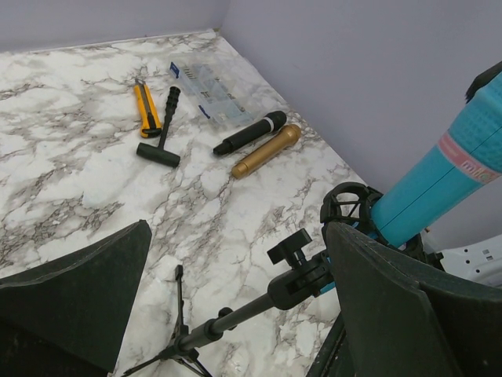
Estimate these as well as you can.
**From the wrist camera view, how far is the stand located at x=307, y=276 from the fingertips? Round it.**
~5 centimeters

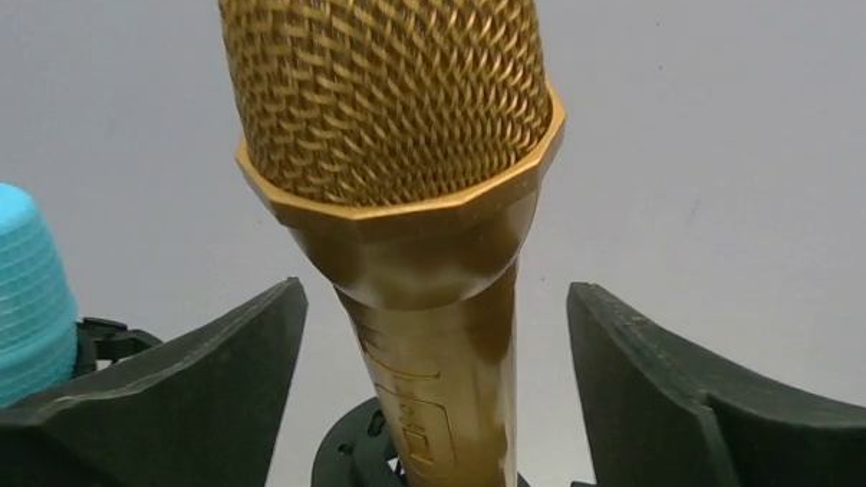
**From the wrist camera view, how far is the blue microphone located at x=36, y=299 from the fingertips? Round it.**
~11 centimeters

